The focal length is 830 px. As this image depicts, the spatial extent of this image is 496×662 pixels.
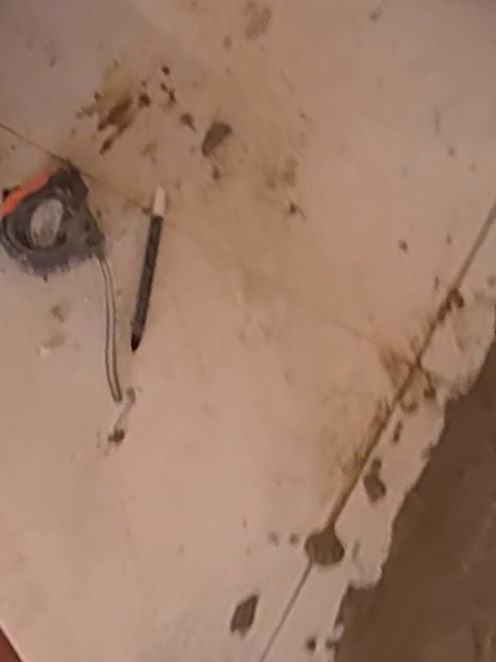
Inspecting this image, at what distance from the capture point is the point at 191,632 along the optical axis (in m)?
0.557

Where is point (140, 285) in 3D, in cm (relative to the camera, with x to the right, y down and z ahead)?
(-8.0, -3.4, 60.4)

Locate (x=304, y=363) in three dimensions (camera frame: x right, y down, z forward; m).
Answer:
(0.039, 0.023, 0.609)

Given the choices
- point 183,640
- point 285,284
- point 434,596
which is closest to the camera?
point 434,596

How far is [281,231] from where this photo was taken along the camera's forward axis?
62.9 centimetres

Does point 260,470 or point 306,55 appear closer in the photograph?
point 260,470

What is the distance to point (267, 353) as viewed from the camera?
1.996ft

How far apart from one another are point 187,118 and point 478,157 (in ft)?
0.761

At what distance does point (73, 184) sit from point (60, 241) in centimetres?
4.2

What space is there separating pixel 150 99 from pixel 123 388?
231mm

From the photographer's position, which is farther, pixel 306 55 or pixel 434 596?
pixel 306 55

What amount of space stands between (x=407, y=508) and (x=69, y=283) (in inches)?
11.19

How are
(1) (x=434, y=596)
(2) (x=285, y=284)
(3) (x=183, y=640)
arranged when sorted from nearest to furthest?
1. (1) (x=434, y=596)
2. (3) (x=183, y=640)
3. (2) (x=285, y=284)

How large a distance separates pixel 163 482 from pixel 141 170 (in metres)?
0.235

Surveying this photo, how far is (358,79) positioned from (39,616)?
469 mm

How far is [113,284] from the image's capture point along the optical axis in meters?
0.596

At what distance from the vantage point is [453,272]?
0.647 m

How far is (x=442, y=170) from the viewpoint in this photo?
26.29 inches

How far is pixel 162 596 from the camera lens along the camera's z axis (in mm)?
560

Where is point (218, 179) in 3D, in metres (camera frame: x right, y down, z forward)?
(-0.024, -0.117, 0.634)

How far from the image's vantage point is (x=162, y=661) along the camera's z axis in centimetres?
54.7

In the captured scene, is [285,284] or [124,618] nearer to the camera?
[124,618]

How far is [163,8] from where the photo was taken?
66.5cm
